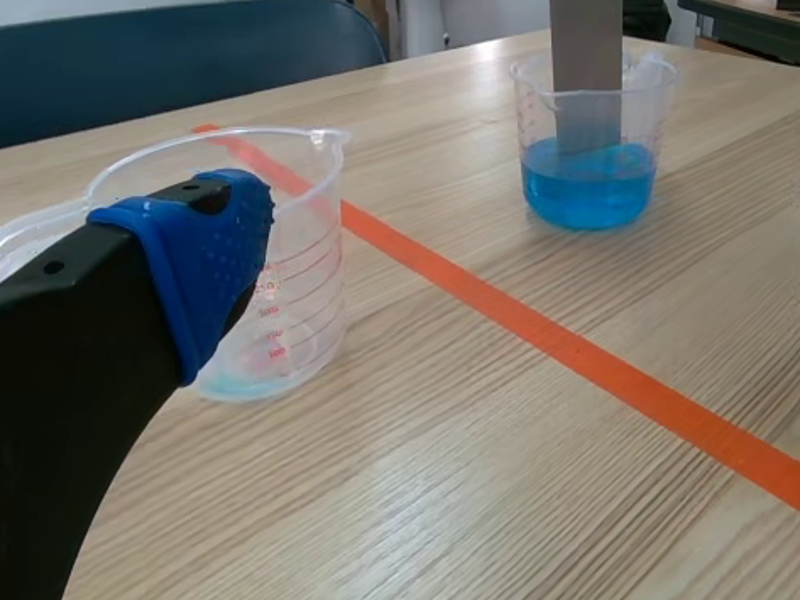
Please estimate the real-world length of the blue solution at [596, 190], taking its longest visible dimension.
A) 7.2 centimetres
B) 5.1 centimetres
A
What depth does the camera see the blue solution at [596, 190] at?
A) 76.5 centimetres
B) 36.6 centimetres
B
